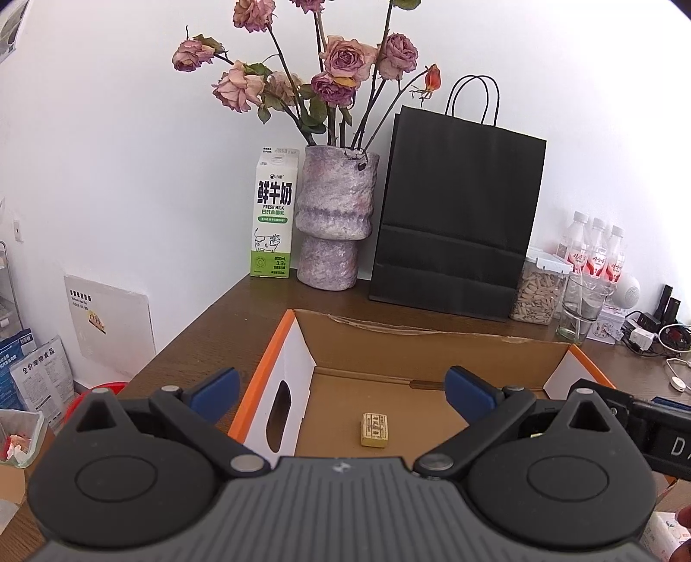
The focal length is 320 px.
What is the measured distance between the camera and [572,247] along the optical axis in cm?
52.6

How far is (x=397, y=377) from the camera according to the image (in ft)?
1.104

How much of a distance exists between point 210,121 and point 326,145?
1.017ft

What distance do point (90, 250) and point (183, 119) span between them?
50.1cm

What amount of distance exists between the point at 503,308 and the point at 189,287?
69.3 centimetres

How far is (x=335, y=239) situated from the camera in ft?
1.701

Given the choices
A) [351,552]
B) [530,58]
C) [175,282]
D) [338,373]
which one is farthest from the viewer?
[175,282]

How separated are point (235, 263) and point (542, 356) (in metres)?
0.614

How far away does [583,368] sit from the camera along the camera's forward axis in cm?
27.7

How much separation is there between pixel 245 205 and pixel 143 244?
12.63 inches

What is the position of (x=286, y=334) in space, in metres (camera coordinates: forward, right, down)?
(0.280, -0.050, 0.040)

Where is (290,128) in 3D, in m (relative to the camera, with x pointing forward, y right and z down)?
(0.572, -0.103, -0.314)

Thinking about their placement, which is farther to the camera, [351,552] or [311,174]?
[311,174]

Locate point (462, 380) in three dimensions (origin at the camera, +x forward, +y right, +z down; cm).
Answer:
(12.2, 4.9, 3.7)

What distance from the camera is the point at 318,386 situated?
31.7 centimetres

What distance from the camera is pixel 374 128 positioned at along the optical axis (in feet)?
1.745

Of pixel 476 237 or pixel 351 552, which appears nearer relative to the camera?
pixel 351 552

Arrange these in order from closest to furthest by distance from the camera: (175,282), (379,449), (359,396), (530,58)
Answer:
(379,449) < (359,396) < (530,58) < (175,282)

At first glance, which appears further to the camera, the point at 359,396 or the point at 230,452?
the point at 359,396

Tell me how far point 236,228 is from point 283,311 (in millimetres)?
285

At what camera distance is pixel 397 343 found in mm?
322

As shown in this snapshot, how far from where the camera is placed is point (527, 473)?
0.050m

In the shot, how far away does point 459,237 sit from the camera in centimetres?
49.7
